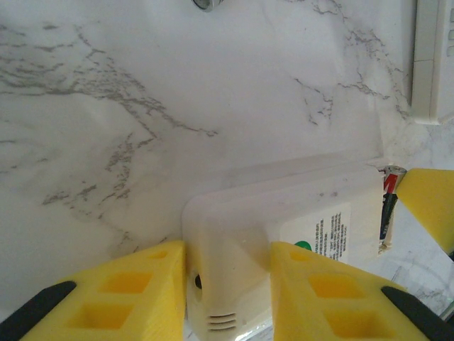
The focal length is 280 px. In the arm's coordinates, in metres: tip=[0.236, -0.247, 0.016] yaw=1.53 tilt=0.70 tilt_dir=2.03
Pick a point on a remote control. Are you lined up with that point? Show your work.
Remote control: at (284, 206)
Spot straight below the gripper: (228, 255)
Error right in the image ≈ 0.017 m
Error up in the image ≈ 0.017 m
Image right, in the arm's axes = (cos(yaw), sin(yaw)) = (cos(1.53), sin(1.53)) = (0.041, 0.999)
Image up, in the arm's axes = (-sin(yaw), cos(yaw)) = (-0.999, 0.041)
Move = error right * image right + error up * image up = 0.017 * (0.041, 0.999) + 0.017 * (-0.999, 0.041) = (-0.016, 0.018) m
New position = tip + move = (0.236, -0.247) + (-0.016, 0.018) = (0.220, -0.229) m
Length of the move = sqrt((-0.016)^2 + 0.018^2) = 0.024 m
Lined up (within 0.02 m)? 0.024 >= 0.02, so no
